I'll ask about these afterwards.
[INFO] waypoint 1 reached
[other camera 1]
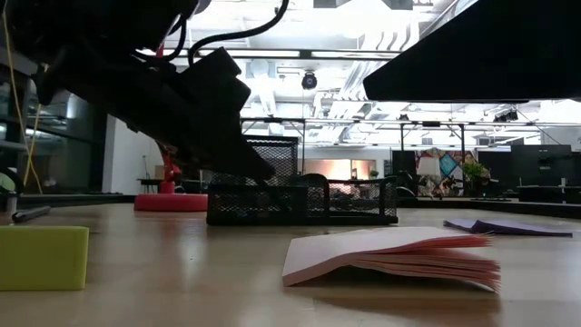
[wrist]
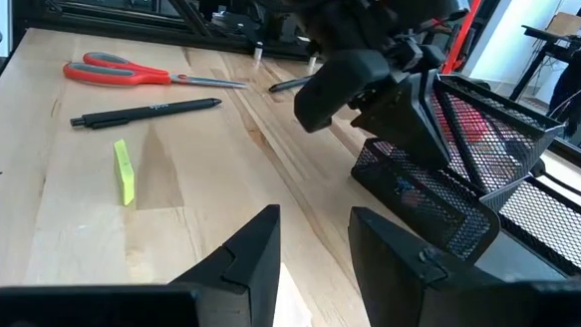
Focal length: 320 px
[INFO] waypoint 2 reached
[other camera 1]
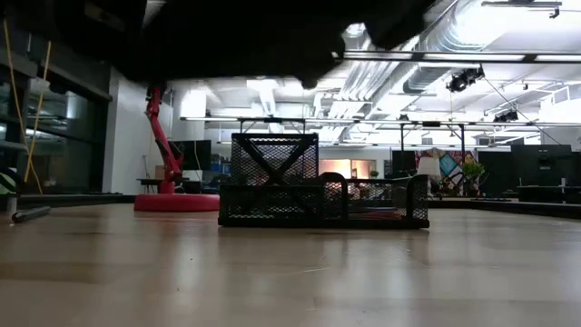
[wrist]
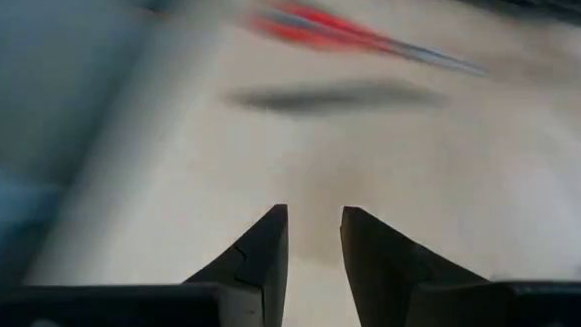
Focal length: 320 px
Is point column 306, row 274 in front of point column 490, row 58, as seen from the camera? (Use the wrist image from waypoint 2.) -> Yes
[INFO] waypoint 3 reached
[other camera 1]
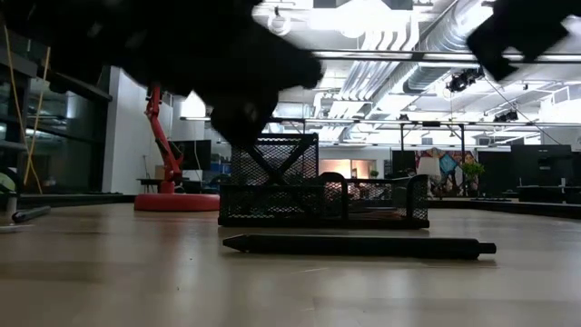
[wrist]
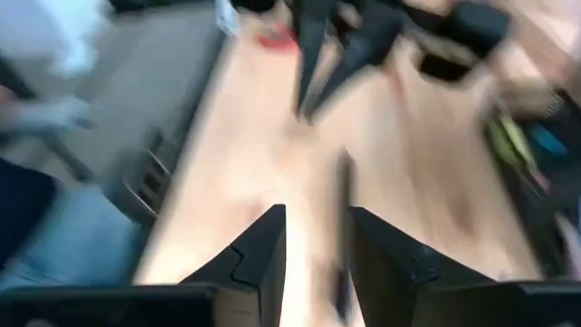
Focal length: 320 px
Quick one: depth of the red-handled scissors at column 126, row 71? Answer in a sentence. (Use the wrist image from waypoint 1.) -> Measured from the camera, the red-handled scissors at column 126, row 71 are 13.6 in away.
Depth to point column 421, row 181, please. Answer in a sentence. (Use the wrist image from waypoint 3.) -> Judging by eye, point column 421, row 181 is 10.7 in from the camera.
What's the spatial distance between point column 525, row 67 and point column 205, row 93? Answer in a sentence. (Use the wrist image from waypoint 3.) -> Taking depth into account, point column 525, row 67 and point column 205, row 93 are 14.3 in apart.
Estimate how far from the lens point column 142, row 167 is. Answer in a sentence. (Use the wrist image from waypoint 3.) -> The z-distance from the camera to point column 142, row 167 is 10.4 in.
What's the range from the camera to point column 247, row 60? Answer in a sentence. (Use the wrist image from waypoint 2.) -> Point column 247, row 60 lies at roughly 9.8 in from the camera.
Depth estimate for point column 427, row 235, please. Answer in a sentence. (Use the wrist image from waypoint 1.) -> Seen from the camera, point column 427, row 235 lies at a depth of 9.9 in.
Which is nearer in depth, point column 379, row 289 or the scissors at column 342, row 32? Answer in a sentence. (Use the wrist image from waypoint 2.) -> Checking point column 379, row 289 against the scissors at column 342, row 32, the one with less depth is point column 379, row 289.
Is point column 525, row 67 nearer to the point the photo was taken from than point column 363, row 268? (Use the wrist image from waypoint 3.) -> No
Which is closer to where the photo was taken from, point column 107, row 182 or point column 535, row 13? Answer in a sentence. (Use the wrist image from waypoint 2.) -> Depth-wise, of point column 107, row 182 and point column 535, row 13, the nearer is point column 107, row 182.
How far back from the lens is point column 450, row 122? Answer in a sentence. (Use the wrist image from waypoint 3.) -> The distance from the camera to point column 450, row 122 is 12.1 in.
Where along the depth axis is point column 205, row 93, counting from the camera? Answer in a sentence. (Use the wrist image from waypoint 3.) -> Relative to the camera, point column 205, row 93 sits at a depth of 16.2 in.
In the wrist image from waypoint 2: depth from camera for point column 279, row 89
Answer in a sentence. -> The range from the camera to point column 279, row 89 is 9.3 in.
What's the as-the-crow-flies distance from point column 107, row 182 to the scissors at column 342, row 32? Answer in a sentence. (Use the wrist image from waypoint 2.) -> The actual distance between point column 107, row 182 and the scissors at column 342, row 32 is close to 9.1 in.
